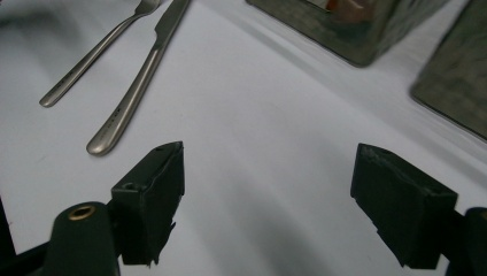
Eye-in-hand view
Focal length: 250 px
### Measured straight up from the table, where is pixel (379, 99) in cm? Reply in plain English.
Its height is 0.0 centimeters.

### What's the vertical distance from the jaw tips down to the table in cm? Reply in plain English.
I'd estimate 5.0 centimeters.

